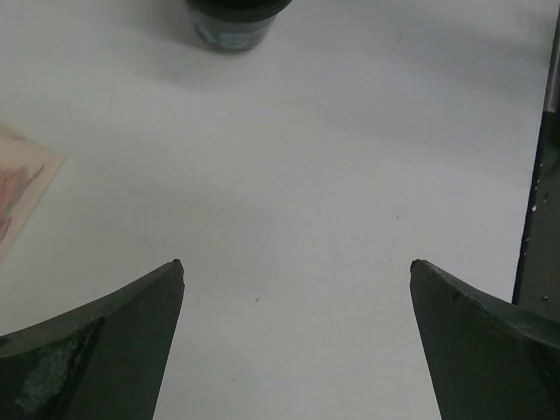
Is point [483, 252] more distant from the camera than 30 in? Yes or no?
no
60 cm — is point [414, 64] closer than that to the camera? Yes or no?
yes
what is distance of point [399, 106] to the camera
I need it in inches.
13.9 in
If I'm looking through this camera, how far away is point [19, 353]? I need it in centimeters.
6.7 cm
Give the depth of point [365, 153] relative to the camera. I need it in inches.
13.7 in
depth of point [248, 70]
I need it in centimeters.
33.3 cm
